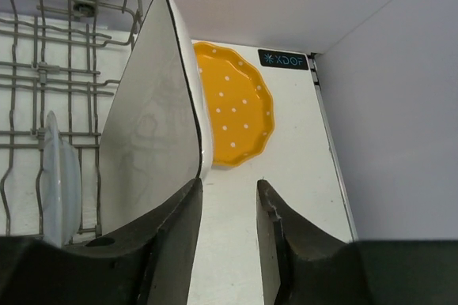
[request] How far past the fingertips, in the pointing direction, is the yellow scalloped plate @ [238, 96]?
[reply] Approx. 0.299 meters
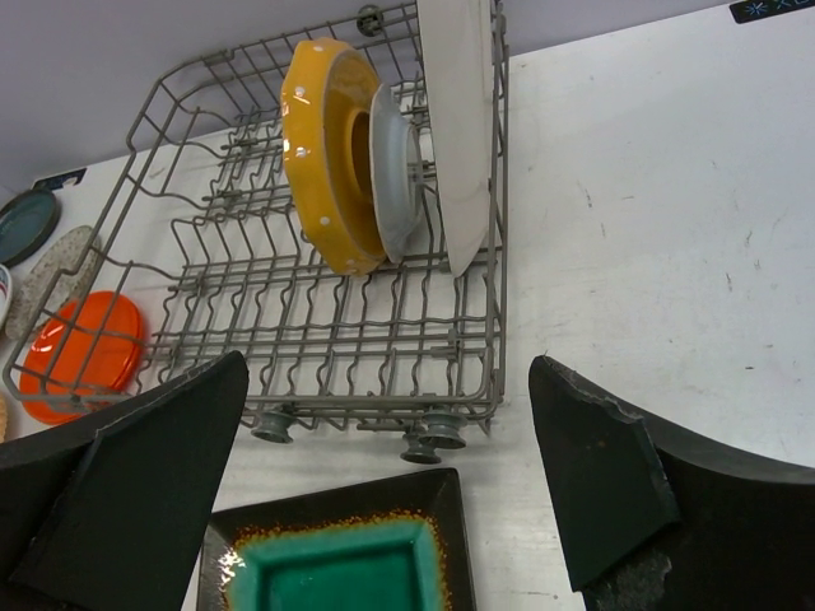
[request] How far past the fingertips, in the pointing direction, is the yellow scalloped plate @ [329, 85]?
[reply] Approx. 0.262 meters
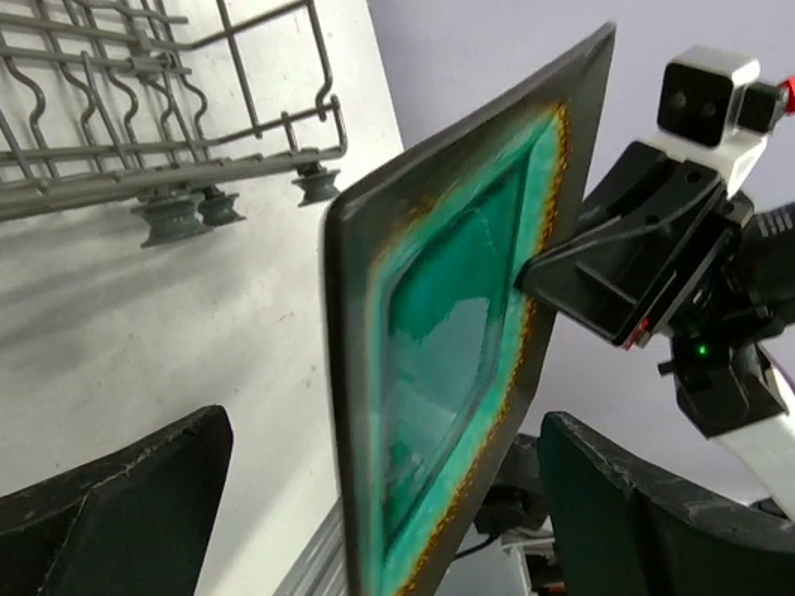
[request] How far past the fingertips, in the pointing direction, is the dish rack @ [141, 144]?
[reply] Approx. 0.209 meters
